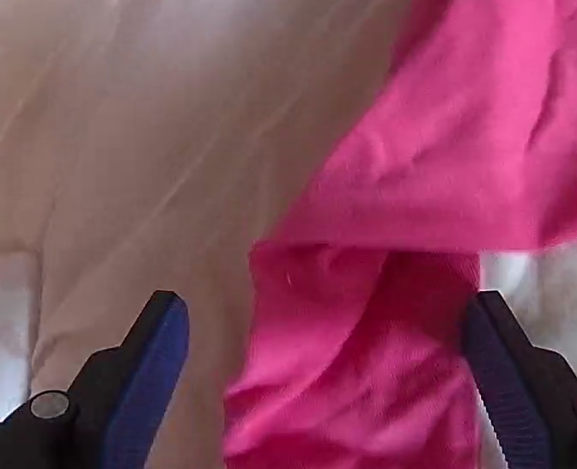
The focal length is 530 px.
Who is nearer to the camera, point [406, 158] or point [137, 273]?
point [406, 158]
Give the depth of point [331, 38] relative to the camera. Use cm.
19.5
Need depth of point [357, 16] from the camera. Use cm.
19.1
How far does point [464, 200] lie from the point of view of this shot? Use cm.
13.0
